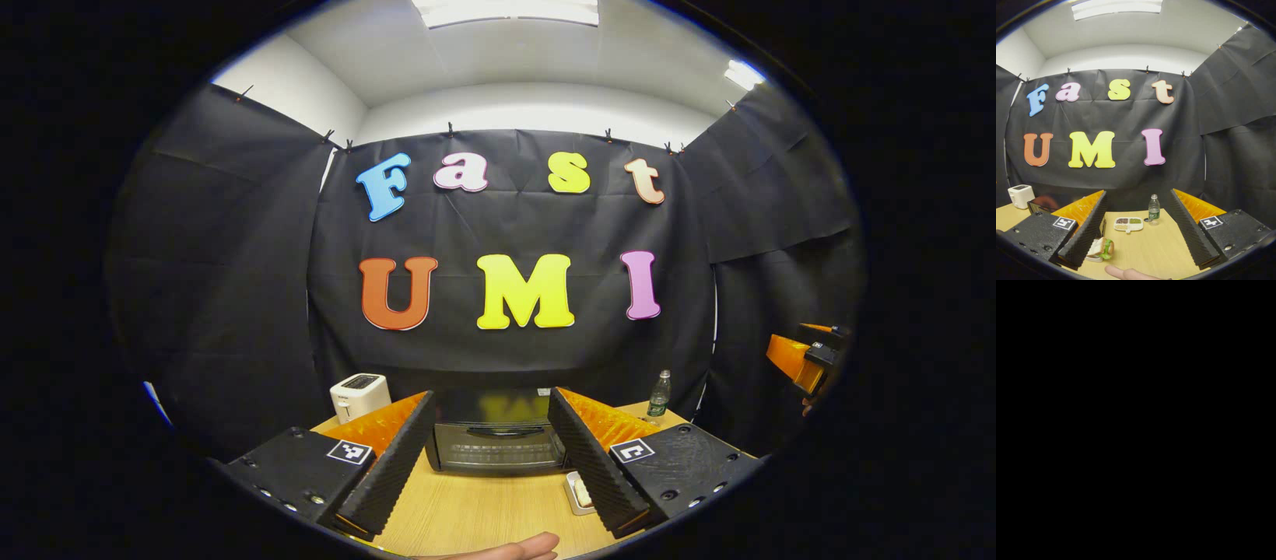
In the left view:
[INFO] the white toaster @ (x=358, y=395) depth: 0.519 metres
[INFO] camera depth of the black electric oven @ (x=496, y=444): 0.377 metres
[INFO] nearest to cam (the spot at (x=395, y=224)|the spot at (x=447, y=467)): The spot at (x=447, y=467)
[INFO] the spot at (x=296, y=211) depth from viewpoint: 0.710 metres
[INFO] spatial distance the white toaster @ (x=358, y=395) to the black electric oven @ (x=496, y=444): 0.389 metres
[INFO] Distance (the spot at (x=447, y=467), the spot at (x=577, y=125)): 1.632 metres
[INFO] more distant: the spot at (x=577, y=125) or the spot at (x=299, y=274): The spot at (x=577, y=125)
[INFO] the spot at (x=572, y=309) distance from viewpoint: 0.836 metres
